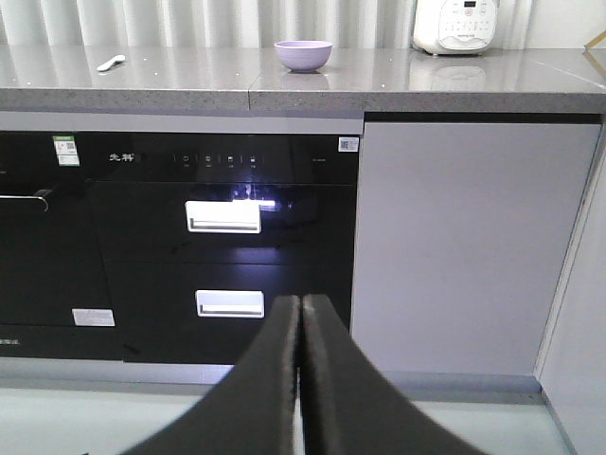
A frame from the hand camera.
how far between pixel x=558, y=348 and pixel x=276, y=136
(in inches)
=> Approx. 31.6 inches.
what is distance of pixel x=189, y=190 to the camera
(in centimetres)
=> Approx. 102.2 centimetres.
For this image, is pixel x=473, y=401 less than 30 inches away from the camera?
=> No.
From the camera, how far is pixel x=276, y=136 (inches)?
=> Approx. 37.7 inches.
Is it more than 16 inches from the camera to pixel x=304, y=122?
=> Yes.
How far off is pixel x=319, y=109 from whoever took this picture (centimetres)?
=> Approx. 91.5 centimetres.
